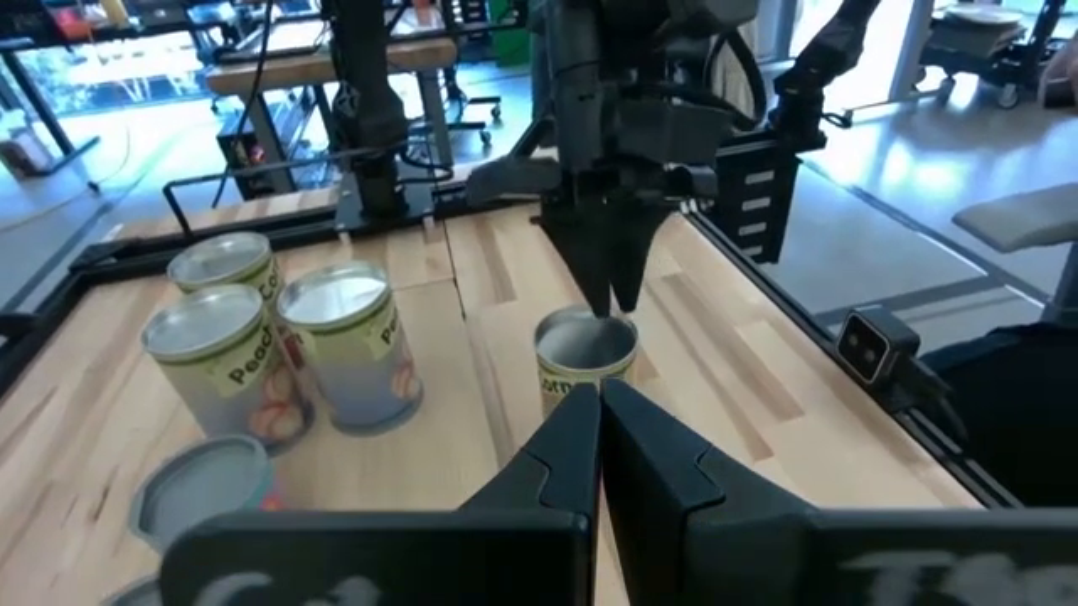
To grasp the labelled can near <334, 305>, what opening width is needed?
The width across the labelled can near <334, 305> works out to 58mm.
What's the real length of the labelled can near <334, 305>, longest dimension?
The overall length of the labelled can near <334, 305> works out to 114mm.
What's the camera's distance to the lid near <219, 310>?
The camera is separated from the lid near <219, 310> by 332mm.
